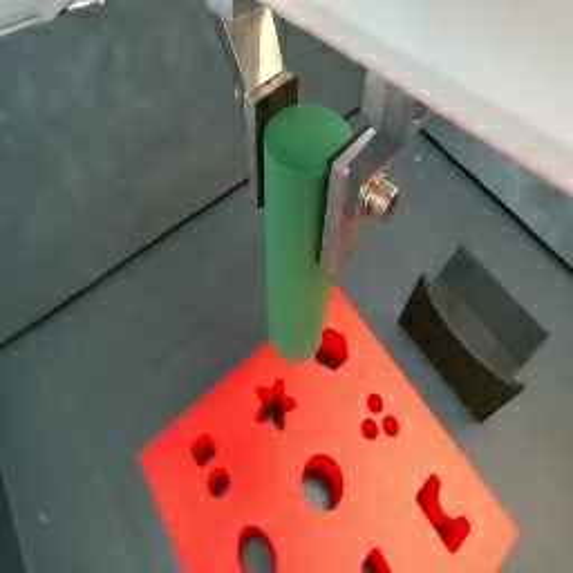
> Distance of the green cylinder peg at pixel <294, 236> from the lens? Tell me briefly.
I'd say 135 mm.
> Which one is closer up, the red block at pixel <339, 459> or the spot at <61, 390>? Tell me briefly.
The red block at pixel <339, 459> sits closer.
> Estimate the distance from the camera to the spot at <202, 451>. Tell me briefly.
Maybe 323 mm.
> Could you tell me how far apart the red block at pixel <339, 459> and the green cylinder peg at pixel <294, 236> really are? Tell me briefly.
approx 216 mm
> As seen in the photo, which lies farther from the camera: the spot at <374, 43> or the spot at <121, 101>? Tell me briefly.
The spot at <121, 101> is farther.
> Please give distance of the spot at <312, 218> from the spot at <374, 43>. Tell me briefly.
61 mm
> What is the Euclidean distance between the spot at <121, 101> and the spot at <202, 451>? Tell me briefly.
312 mm or so.
